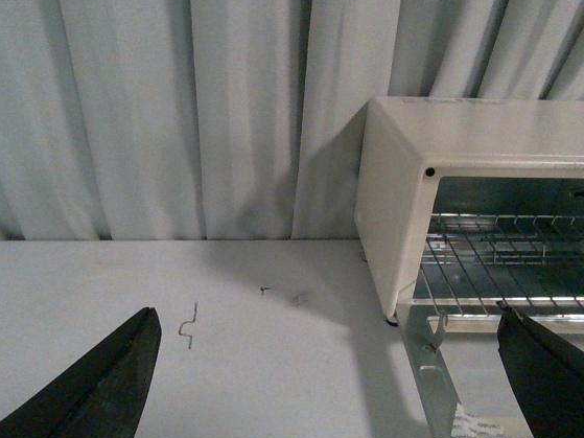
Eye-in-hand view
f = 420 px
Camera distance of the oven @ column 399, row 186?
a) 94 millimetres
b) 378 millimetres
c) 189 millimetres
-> b
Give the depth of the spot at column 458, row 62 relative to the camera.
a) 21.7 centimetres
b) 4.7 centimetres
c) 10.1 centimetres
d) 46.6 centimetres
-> d
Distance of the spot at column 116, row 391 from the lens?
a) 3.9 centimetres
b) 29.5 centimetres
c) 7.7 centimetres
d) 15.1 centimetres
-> c
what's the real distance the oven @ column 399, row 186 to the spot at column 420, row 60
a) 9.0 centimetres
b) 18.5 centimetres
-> b
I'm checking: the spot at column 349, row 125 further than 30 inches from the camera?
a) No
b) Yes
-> a
